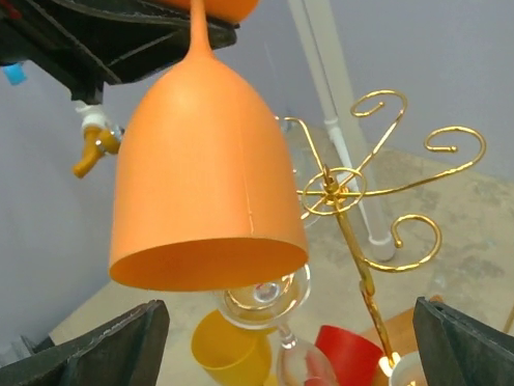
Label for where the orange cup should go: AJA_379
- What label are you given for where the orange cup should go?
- The label for where the orange cup should go is AJA_379.
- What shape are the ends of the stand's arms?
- The ends of the arms curl round into spiral hooks.
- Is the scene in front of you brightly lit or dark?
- Bright
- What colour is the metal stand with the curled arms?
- Shiny gold
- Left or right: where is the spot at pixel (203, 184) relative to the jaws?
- Left
